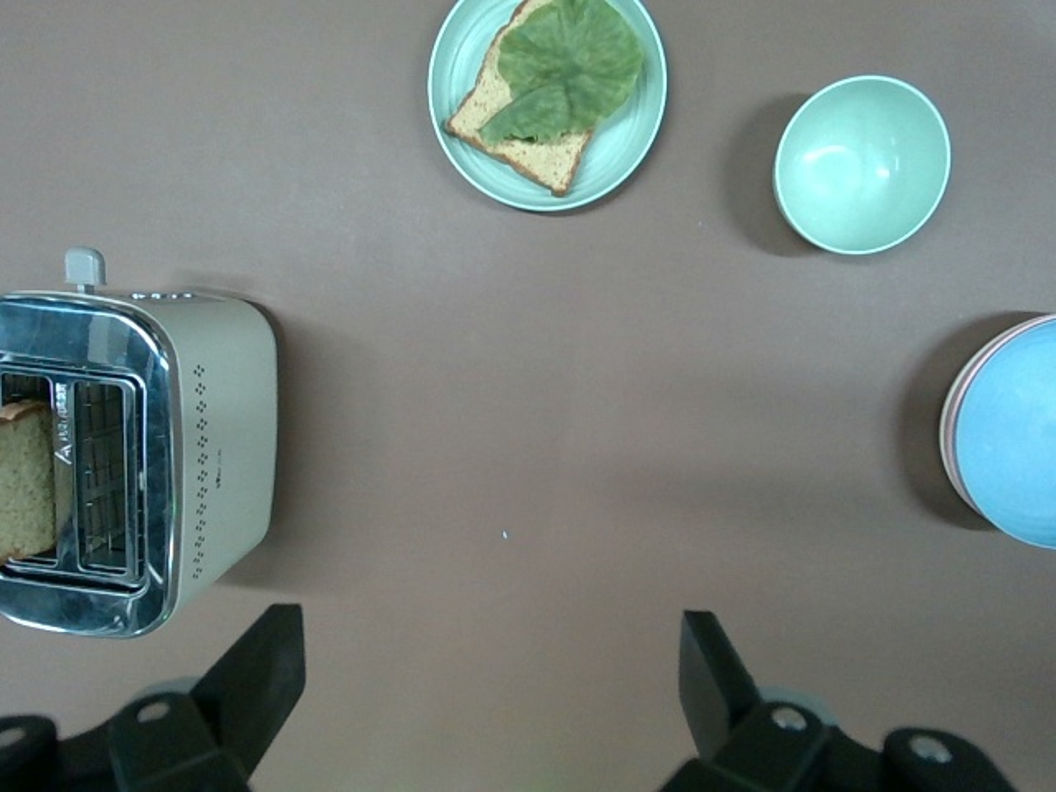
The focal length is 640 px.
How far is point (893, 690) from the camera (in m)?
0.626
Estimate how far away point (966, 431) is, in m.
0.550
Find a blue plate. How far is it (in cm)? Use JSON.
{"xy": [1023, 433], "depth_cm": 55.2}
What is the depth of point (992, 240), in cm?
55.0
